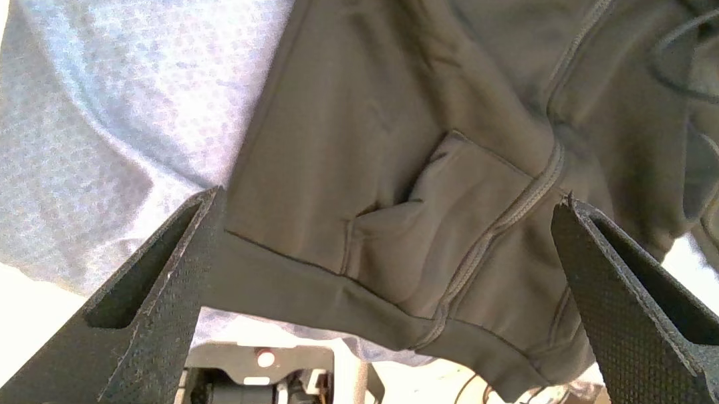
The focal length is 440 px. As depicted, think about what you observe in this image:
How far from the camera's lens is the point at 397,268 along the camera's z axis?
0.355m

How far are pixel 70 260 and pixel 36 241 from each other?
2.7cm

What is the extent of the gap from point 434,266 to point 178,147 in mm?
226

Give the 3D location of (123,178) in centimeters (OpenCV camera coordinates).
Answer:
(-15.0, -1.5, 27.6)

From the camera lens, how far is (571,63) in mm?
358

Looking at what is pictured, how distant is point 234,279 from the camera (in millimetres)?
307

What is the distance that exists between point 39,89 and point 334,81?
18.8cm

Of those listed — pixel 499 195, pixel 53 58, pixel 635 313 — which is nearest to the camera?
pixel 635 313

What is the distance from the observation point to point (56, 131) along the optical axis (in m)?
0.276

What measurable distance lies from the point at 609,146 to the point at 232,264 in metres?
0.351

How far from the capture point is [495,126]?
342 millimetres

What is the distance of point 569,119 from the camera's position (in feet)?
1.243

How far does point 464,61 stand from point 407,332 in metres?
0.238

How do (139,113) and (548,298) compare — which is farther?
(548,298)

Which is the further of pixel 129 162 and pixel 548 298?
pixel 548 298

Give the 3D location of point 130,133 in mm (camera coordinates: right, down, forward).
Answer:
(-149, -44, 282)

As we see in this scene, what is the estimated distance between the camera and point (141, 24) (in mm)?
276

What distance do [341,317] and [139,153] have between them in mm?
204

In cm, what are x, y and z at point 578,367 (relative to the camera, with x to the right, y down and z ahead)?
(22.0, 16.6, 42.7)

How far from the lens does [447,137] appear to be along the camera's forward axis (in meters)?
0.350

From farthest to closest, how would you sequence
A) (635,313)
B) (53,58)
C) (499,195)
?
1. (499,195)
2. (53,58)
3. (635,313)

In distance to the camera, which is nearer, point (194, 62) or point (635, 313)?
point (635, 313)

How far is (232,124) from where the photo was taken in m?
0.300
